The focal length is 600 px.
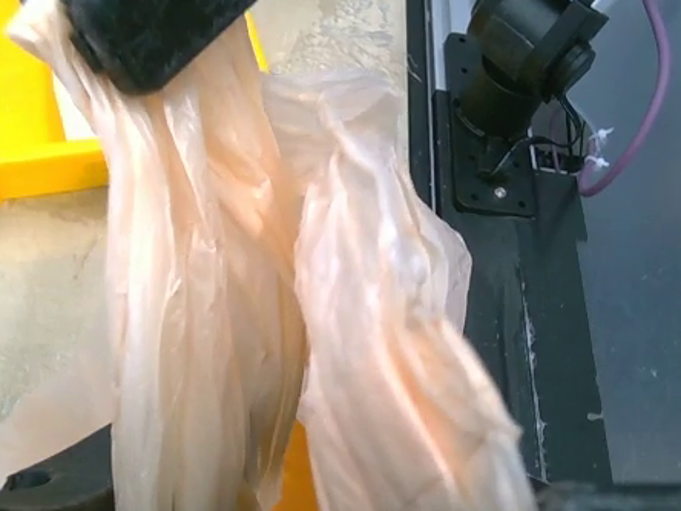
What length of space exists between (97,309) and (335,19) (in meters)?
0.35

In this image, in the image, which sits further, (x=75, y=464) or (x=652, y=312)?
(x=652, y=312)

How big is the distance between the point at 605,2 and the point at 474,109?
0.13 m

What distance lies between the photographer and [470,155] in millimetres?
506

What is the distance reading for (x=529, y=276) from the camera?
463mm

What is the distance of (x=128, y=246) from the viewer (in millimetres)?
68

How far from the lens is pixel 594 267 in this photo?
48.0 cm

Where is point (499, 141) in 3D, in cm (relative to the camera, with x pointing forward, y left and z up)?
(50.9, -13.4, 9.6)

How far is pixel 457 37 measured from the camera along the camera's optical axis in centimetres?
57.5

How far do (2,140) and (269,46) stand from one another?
0.24m

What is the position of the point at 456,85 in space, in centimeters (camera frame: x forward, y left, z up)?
(54.2, -10.4, 15.3)

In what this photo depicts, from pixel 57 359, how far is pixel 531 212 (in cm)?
36.9

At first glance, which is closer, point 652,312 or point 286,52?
point 652,312

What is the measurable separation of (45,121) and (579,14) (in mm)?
390

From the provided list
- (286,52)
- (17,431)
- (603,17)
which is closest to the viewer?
(17,431)

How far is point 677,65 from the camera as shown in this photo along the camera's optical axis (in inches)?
24.57

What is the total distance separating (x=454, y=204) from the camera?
0.48m

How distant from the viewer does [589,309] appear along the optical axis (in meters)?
0.46

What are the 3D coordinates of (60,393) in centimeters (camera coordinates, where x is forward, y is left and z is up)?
(36.3, 17.3, -8.5)

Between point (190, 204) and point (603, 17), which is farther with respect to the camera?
point (603, 17)

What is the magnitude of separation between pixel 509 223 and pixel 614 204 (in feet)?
0.34

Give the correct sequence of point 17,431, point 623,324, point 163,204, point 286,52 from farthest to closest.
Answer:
point 286,52, point 623,324, point 17,431, point 163,204

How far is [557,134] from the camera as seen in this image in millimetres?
542
